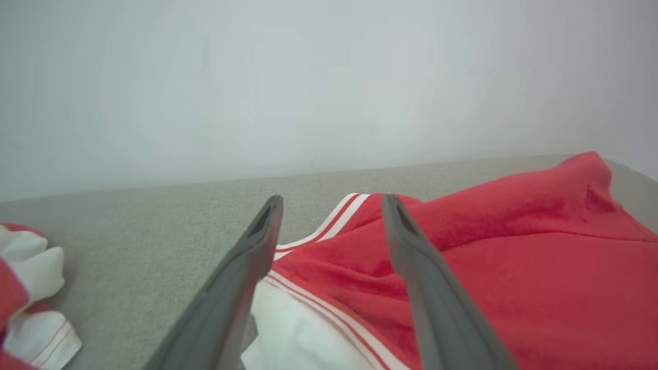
<question>Give me the depth of the spot at pixel <578, 76>. Report lengths in cm. Roughly is fine. Use a full sentence.</question>
<answer>From the lens, the spot at pixel <578, 76> is about 49 cm away.</answer>
<question>Range to the spot at pixel <438, 135>, in cm? Roughly is fine. Use a full sentence.</question>
<answer>Along the camera's viewing axis, the spot at pixel <438, 135> is 51 cm out.</answer>
<question>Find the depth of the spot at pixel <489, 32>. Report lengths in cm. Roughly is fine. Use a full sentence.</question>
<answer>Looking through the camera, the spot at pixel <489, 32> is about 41 cm away.</answer>
<question>Need depth of the spot at pixel <300, 84> from the camera. Report lengths in cm. Roughly is fine. Use a full sentence.</question>
<answer>Seen from the camera, the spot at pixel <300, 84> lies at a depth of 40 cm.</answer>
<question>Does the spot at pixel <438, 28> sit beyond the 90 cm mark from the camera? (yes/no)</question>
<answer>no</answer>
<question>Camera-to-spot at pixel <228, 146> range, in cm? Roughly is fine. Use a full sentence.</question>
<answer>The photo places the spot at pixel <228, 146> at a depth of 43 cm.</answer>
<question>How far away does the spot at pixel <78, 13> sit from the point where this was shot, in cm? Roughly is fine. Use a full sentence.</question>
<answer>The photo places the spot at pixel <78, 13> at a depth of 29 cm.</answer>
